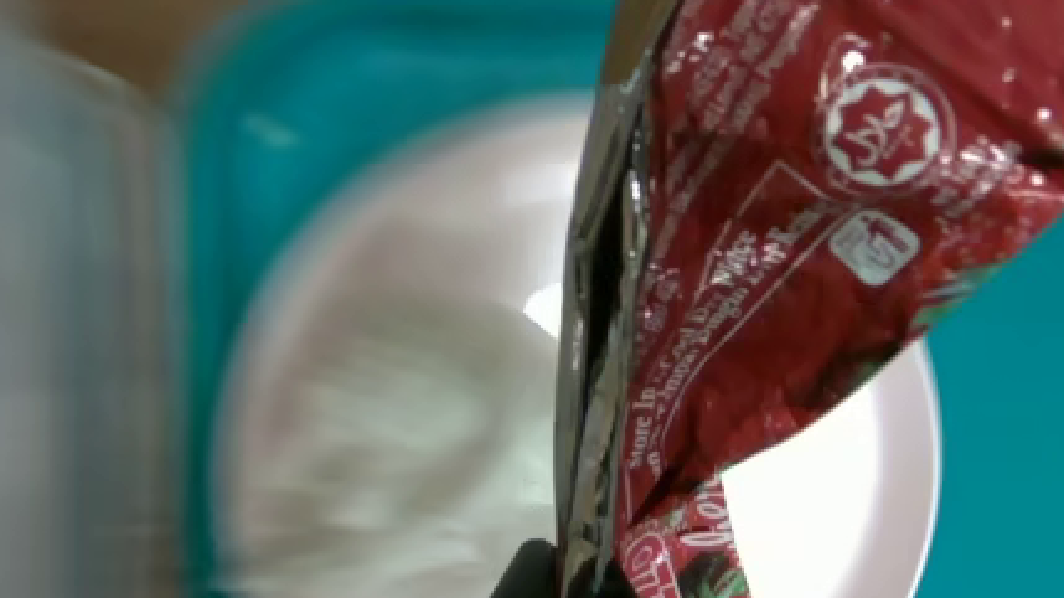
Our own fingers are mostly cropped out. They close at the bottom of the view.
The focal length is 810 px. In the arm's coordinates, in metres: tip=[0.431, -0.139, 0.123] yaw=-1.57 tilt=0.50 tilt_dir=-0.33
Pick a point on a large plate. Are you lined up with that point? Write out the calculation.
Large plate: at (832, 499)
Spot straight below the gripper: (485, 428)
Error right in the picture ≈ 0.096 m
Error up in the picture ≈ -0.021 m
Picture right, in the arm's axes = (cos(yaw), sin(yaw)) = (cos(-1.57), sin(-1.57)) = (0.001, -1.000)
Picture up, in the arm's axes = (-sin(yaw), cos(yaw)) = (1.000, 0.001)
Move = error right × picture right + error up × picture up = 0.096 × (0.001, -1.000) + (-0.021) × (1.000, 0.001) = (-0.021, -0.096) m
Target = tip + move = (0.431, -0.139) + (-0.021, -0.096) = (0.410, -0.235) m
Distance to move = √((-0.021)² + (-0.096)²) = 0.098 m
Lined up (within 0.02 m)? 0.098 ≥ 0.02, so no
